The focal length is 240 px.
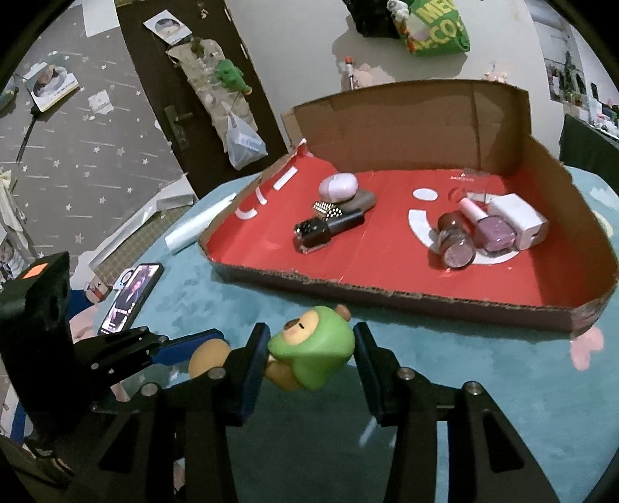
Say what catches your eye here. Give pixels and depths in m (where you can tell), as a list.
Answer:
- white box (520, 221)
- ball (205, 358): 0.142 m
- red floor (387, 267): 0.198 m
- green-hooded bear figurine (315, 348): 0.097 m

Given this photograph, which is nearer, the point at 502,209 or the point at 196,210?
the point at 502,209

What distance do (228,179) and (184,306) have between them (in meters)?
1.125

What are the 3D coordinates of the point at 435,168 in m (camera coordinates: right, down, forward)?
(0.186, -0.149, 0.294)

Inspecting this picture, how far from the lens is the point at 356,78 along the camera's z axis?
2.992 feet

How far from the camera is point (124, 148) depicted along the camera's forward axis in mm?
650

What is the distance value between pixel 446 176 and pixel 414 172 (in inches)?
1.98

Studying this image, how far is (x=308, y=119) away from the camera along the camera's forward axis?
0.329 meters

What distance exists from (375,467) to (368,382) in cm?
7.0

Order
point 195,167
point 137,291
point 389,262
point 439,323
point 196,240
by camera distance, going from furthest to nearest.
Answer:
1. point 195,167
2. point 196,240
3. point 137,291
4. point 389,262
5. point 439,323

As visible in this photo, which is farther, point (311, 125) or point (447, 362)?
point (311, 125)

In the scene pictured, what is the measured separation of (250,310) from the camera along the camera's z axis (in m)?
0.218

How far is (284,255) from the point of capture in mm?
259

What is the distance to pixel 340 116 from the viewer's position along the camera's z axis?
30.5cm

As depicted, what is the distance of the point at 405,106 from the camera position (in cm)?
25.0

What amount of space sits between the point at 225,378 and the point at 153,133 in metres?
1.126

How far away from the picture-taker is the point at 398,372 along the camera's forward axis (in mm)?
76

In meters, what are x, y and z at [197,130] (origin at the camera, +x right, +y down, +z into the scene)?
(-0.577, -0.710, 0.965)
